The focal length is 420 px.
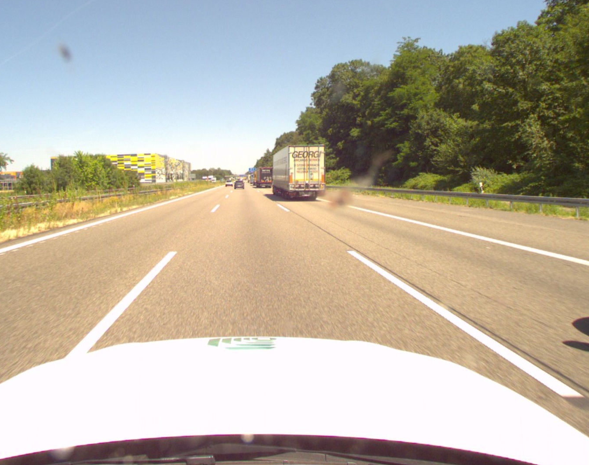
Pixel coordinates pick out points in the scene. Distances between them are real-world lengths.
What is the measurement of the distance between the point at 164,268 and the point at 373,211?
14.4 meters

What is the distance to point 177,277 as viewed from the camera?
6491mm

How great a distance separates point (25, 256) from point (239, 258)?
442 centimetres

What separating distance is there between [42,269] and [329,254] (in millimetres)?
5353

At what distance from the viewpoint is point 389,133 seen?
78.5 meters

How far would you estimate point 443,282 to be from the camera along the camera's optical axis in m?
6.55

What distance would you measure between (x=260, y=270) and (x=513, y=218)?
12.9 metres

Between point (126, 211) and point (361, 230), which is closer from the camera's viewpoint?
point (361, 230)

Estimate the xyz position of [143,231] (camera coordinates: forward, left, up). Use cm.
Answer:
(1229, 454, 1)

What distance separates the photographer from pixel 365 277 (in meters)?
6.81

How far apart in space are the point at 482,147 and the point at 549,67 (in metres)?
15.8

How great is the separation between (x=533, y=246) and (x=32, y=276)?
995 cm

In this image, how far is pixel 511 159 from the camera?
4518 centimetres

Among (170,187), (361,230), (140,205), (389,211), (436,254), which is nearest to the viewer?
(436,254)

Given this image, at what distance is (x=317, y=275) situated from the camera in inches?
268

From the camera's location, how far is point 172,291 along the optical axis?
5814mm

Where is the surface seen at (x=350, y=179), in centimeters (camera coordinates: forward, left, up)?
(7806, -988, 961)

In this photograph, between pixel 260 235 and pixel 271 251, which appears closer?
pixel 271 251

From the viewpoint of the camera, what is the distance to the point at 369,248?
9649 mm

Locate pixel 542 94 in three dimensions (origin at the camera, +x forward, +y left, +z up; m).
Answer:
(41.95, -22.93, 12.91)

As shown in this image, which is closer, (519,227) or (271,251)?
(271,251)

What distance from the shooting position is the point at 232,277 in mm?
6542

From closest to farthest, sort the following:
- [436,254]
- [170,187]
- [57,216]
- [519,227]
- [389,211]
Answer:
[436,254] → [519,227] → [57,216] → [389,211] → [170,187]
